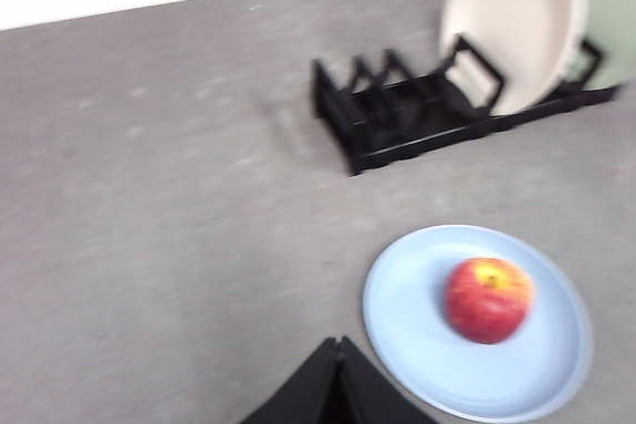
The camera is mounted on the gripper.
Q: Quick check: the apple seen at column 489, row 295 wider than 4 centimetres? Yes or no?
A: yes
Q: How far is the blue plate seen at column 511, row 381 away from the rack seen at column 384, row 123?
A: About 32.4 centimetres apart.
